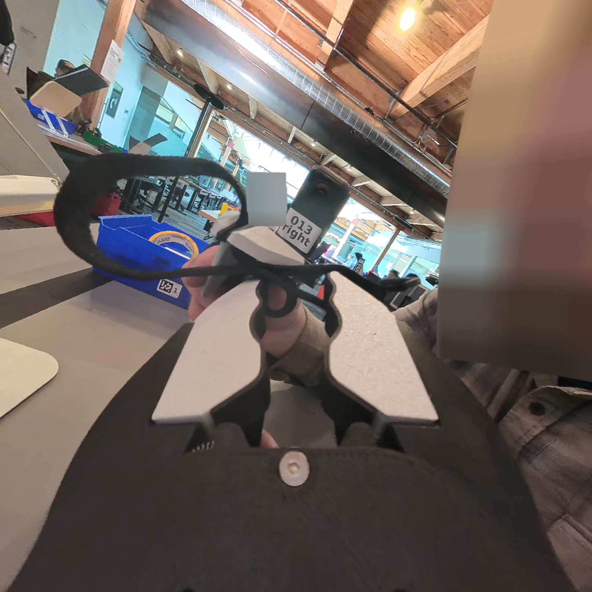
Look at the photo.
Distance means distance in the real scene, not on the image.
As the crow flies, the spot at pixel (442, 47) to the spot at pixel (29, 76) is 4.42 meters.
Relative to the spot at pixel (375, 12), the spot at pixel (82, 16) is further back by 1.85 meters.
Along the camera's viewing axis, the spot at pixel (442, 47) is 2.74 meters out.
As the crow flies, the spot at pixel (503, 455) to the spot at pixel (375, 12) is 4.24 meters.
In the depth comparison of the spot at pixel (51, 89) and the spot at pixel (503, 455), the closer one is the spot at pixel (503, 455).
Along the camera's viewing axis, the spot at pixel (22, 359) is 0.25 meters out.
